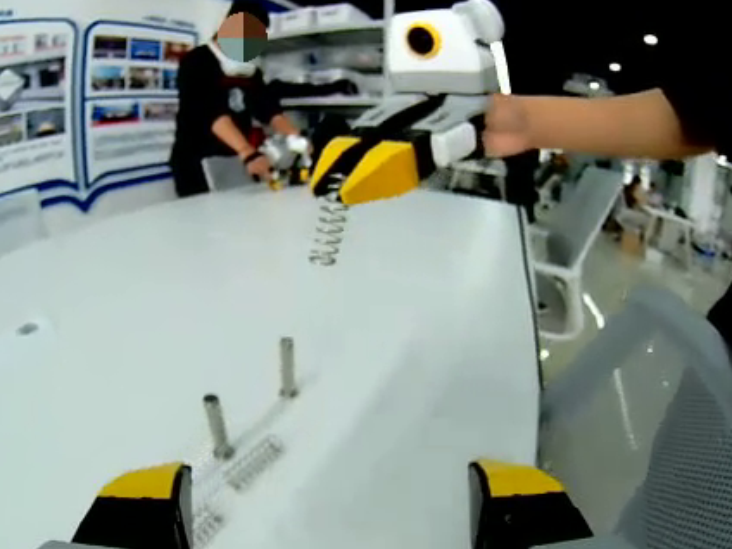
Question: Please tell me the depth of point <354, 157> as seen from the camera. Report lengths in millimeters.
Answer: Around 212 mm

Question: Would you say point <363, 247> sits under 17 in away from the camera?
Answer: Nope

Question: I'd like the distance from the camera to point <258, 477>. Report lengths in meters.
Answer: Around 0.224 m

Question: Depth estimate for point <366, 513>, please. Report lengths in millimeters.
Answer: Around 207 mm

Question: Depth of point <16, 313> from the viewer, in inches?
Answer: Around 14.5 in

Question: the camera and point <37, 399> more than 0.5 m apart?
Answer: Nope

